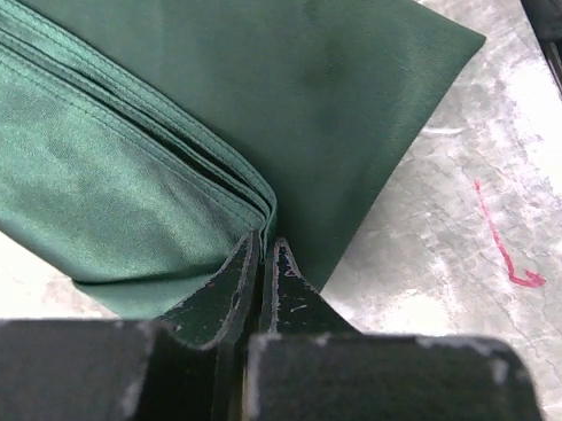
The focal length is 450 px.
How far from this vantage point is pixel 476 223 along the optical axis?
148mm

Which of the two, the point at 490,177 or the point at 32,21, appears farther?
the point at 32,21

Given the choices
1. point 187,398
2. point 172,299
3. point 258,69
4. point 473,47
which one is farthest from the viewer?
point 172,299

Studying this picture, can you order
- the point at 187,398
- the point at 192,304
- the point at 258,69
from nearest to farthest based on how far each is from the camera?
the point at 187,398 < the point at 192,304 < the point at 258,69

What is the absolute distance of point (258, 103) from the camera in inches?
6.23

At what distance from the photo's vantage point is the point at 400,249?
158mm

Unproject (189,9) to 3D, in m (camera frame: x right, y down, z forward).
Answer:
(-0.032, -0.071, 0.156)

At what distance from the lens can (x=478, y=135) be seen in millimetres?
141

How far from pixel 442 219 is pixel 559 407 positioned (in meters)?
0.077

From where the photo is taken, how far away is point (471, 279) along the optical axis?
6.03 inches

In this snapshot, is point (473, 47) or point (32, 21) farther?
point (32, 21)

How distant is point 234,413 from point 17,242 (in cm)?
18.8

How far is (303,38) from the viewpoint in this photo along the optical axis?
148 millimetres

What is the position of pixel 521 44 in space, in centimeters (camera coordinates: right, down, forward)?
(7.2, -5.0, 13.1)

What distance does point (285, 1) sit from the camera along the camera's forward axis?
0.147 m

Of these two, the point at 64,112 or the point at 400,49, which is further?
the point at 64,112

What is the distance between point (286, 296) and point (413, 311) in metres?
0.084

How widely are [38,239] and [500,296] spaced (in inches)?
7.40

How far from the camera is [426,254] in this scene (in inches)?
6.13

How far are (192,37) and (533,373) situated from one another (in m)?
0.168

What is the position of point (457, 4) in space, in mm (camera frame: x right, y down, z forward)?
(54, -63, 133)

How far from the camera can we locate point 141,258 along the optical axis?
0.184 m
